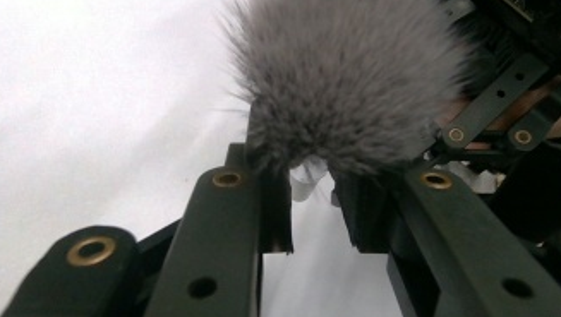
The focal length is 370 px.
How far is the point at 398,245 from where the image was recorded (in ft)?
0.284

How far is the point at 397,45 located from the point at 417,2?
0.040 feet

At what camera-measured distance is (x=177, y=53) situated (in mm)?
293

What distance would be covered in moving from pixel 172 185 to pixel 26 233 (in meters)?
0.075

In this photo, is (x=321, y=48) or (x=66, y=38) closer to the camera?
(x=321, y=48)

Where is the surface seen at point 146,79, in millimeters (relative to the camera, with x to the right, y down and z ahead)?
(-94, -55, 262)

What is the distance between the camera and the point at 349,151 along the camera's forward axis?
0.085 m

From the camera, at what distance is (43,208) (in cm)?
18.3

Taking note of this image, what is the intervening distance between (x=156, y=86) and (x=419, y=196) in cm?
22.8

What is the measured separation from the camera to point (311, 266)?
23.2cm

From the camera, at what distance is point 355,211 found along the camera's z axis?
0.093 metres

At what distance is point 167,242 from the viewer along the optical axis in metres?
0.079

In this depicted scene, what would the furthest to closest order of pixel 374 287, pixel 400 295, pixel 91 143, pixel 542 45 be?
1. pixel 374 287
2. pixel 91 143
3. pixel 542 45
4. pixel 400 295

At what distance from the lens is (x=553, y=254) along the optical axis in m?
0.063

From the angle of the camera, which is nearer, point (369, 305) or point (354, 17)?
point (354, 17)

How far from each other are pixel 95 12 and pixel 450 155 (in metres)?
0.267

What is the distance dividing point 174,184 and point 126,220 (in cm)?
3.6

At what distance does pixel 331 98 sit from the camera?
0.083m

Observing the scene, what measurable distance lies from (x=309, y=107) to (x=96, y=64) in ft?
0.715

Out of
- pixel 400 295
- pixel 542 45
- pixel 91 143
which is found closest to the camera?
pixel 400 295

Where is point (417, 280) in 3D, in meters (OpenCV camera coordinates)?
(0.029, 0.026, 0.078)

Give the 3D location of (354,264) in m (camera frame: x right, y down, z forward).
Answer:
(0.050, 0.071, 0.248)

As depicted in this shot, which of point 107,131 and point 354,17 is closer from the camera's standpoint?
point 354,17
